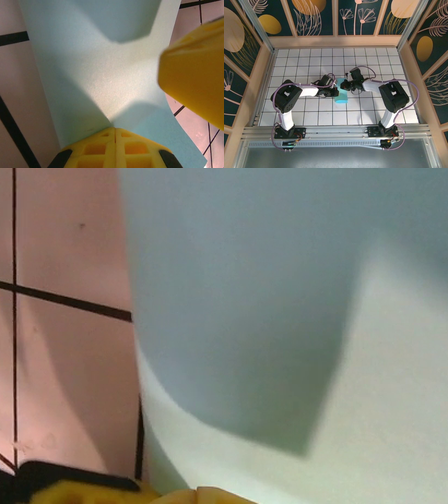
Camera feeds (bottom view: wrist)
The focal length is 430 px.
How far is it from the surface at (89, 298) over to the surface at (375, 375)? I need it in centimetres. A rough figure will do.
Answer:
Around 11 cm, point to point.
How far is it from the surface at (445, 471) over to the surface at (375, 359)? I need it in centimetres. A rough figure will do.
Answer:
Around 3 cm, point to point.
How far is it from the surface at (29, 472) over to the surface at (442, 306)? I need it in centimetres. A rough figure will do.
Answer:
Around 12 cm, point to point.
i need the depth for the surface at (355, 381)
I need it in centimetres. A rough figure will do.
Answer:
Close to 11 cm.
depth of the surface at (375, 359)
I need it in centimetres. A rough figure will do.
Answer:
Maybe 10 cm.
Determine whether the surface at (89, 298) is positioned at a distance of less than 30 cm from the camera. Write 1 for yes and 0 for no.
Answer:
1
